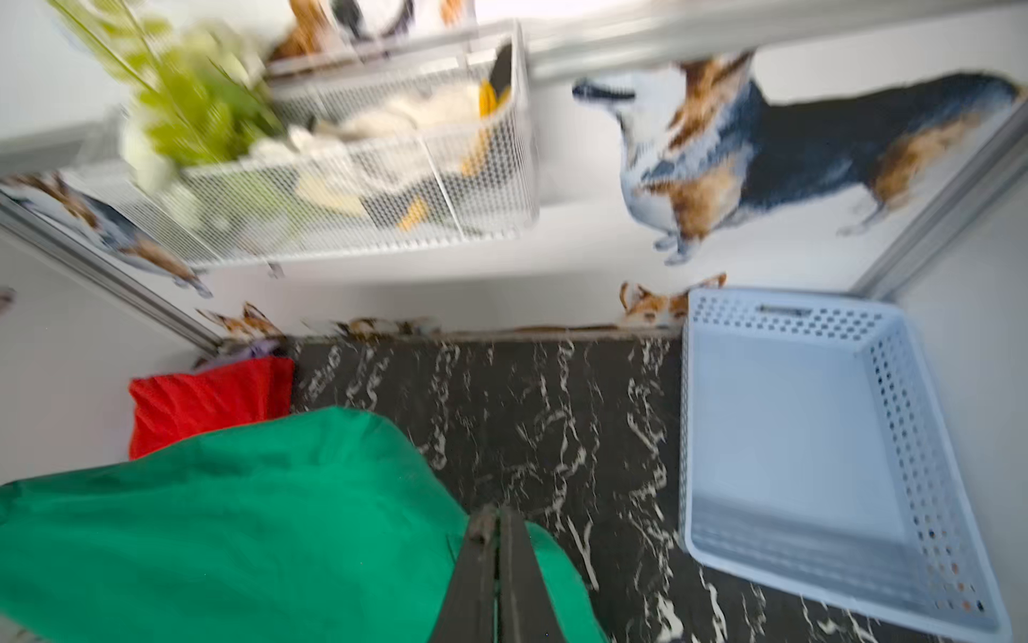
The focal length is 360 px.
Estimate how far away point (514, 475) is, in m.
0.533
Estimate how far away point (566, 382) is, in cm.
59.1
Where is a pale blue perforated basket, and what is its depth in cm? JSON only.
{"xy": [779, 445], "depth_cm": 48.0}
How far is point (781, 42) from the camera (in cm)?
30.5
